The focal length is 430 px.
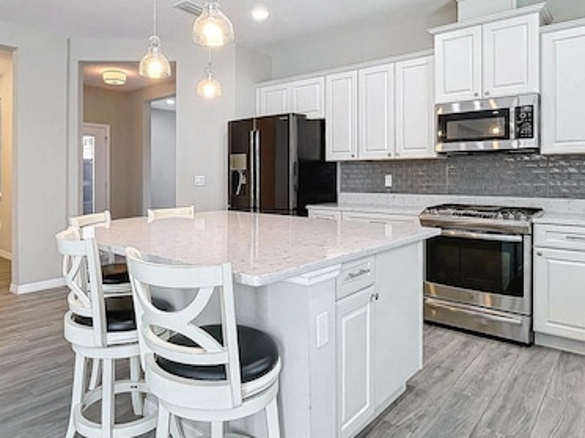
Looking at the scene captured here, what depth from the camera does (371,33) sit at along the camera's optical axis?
4543 mm

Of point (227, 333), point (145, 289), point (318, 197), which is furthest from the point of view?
point (318, 197)

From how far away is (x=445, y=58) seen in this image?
12.0 ft

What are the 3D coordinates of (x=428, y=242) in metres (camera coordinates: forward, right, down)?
(3.68, 1.09, 0.17)

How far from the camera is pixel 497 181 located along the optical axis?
391 centimetres

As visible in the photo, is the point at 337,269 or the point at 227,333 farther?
the point at 337,269

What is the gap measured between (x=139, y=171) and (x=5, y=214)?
2.24m

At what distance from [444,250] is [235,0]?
276 centimetres

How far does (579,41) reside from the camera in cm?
316

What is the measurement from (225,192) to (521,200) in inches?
114

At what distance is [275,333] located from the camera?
1676mm

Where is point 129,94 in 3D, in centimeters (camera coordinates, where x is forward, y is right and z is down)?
(748, -302, -230)

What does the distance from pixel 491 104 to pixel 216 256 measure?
9.33 feet

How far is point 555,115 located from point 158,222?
117 inches

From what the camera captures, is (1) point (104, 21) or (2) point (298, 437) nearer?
(2) point (298, 437)

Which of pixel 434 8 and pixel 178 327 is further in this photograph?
pixel 434 8

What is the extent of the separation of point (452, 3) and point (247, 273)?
3.61 m

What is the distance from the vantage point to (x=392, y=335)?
89.1 inches

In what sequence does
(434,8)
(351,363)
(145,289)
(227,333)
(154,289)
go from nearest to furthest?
(227,333)
(145,289)
(351,363)
(154,289)
(434,8)

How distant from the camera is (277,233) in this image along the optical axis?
223 cm

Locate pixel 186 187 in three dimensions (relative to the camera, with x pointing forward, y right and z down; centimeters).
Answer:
(502, -129, -39)

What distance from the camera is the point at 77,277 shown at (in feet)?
5.96

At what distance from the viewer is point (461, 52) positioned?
11.8 ft
